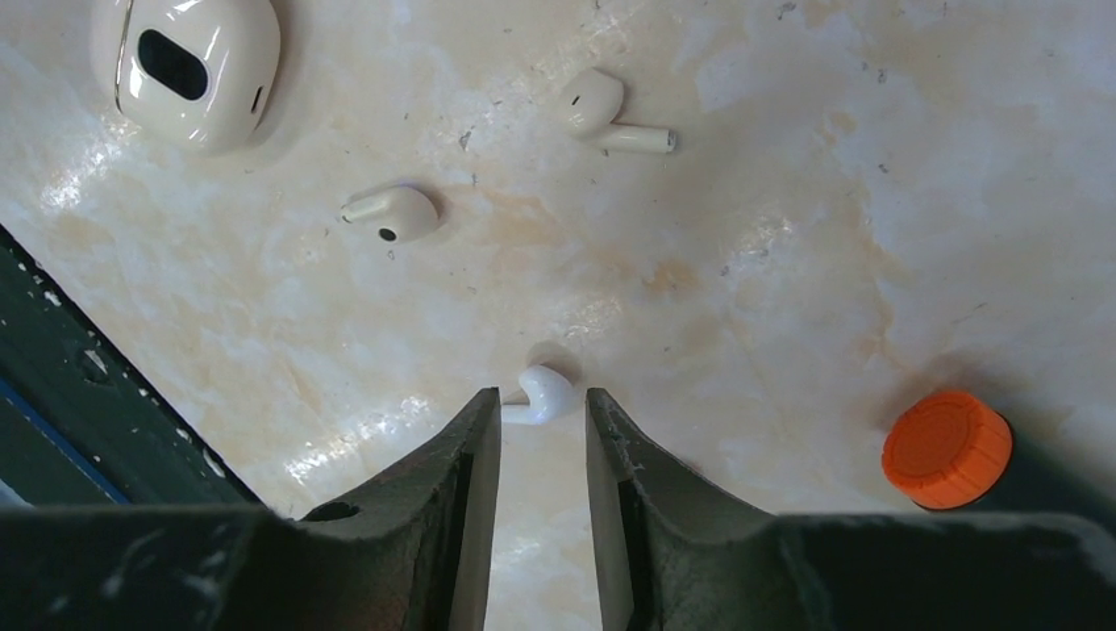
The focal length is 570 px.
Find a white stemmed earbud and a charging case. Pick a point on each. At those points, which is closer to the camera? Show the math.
White stemmed earbud: at (548, 388), depth ~ 18.3 cm
Charging case: at (183, 51), depth ~ 14.4 cm
Depths: 14.4 < 18.3
Answer: charging case
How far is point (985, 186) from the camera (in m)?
0.141
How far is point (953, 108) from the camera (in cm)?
13.5
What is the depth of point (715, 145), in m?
0.150
